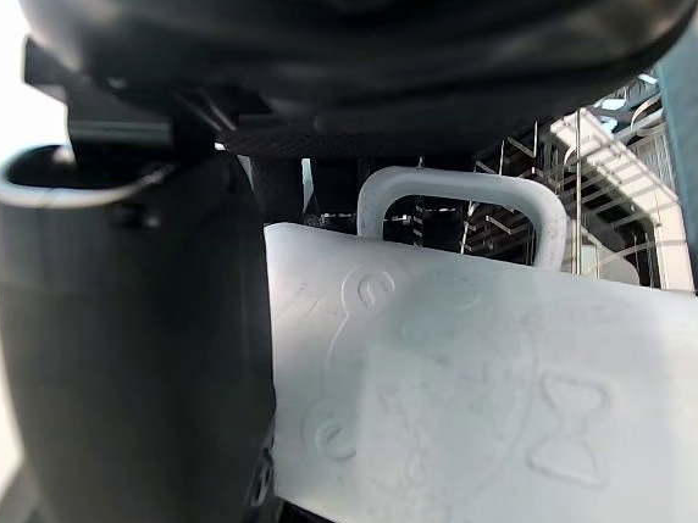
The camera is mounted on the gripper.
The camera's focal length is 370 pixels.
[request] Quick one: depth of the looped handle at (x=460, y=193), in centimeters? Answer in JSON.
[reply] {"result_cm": 11}
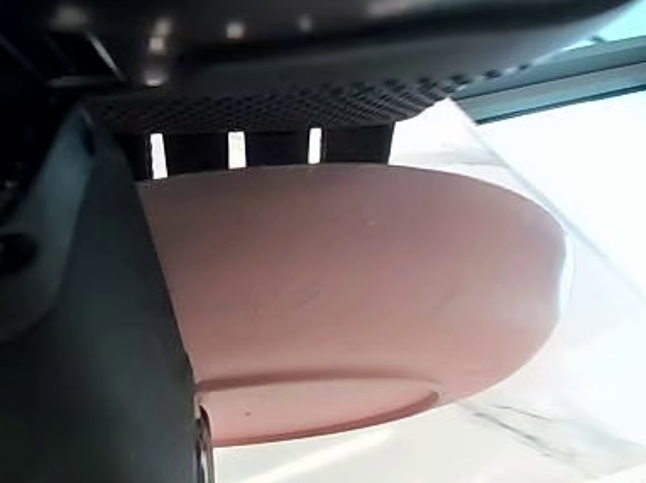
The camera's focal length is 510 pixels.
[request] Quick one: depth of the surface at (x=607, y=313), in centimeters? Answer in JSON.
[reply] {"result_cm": 76}
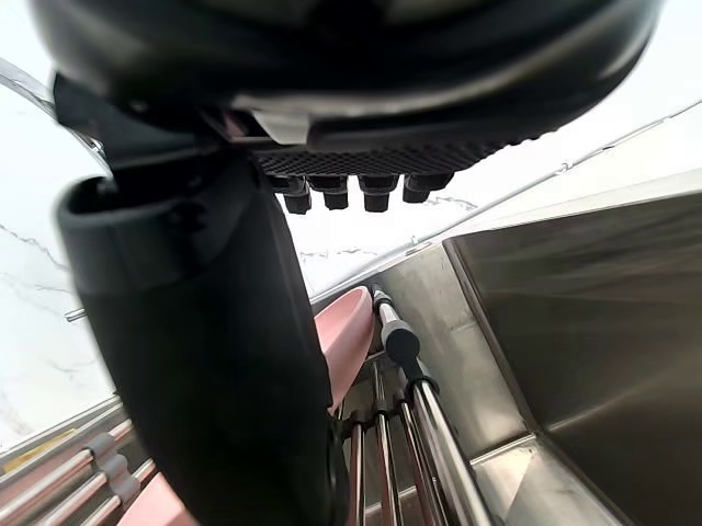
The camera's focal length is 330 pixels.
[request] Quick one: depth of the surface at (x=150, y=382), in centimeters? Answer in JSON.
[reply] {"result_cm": 5}
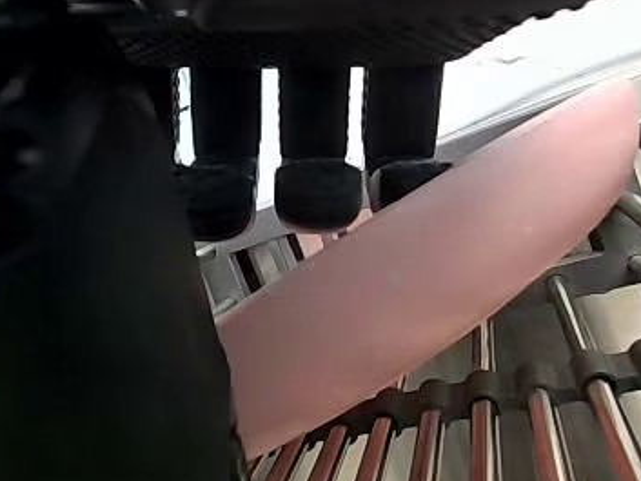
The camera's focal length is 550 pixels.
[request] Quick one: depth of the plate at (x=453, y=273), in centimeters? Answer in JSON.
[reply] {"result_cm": 10}
